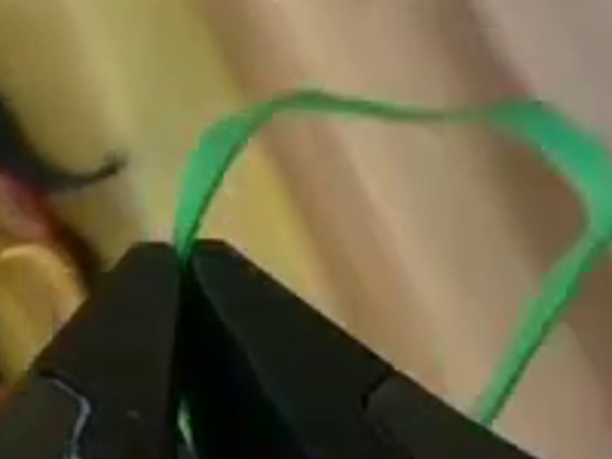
Calculate the distance from pixel (313, 93) to pixel (549, 166). [metres] Leave out the unit. -> 0.057
Of pixel (582, 301) and pixel (515, 454), which lies nearer to the camera? -> pixel (515, 454)
What's the camera's distance to pixel (68, 29), in metres? Leave out the unit. -> 0.274
Estimate the camera's range to pixel (344, 218). [metres] Leave out the unit. -> 0.239
